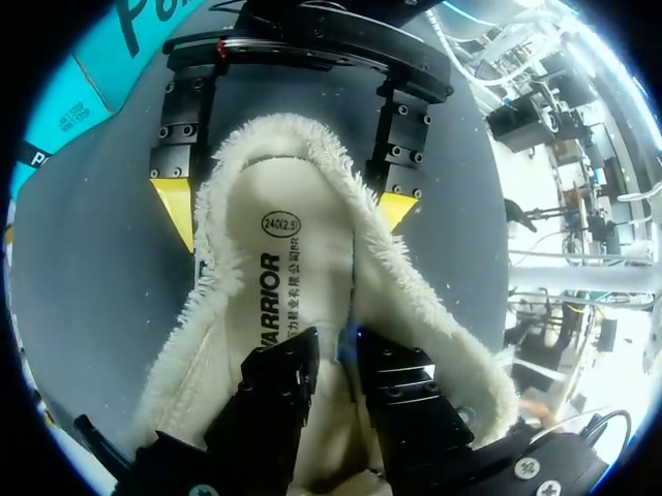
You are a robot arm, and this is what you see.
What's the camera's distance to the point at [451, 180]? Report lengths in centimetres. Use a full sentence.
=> The point at [451, 180] sits 15.6 cm from the camera.
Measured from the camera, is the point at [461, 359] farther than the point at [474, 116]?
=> no
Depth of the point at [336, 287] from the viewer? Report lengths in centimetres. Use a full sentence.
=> The picture puts the point at [336, 287] at a depth of 10.4 cm.
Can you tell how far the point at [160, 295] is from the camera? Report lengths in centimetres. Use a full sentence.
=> Measured from the camera, the point at [160, 295] is 9.2 cm away.
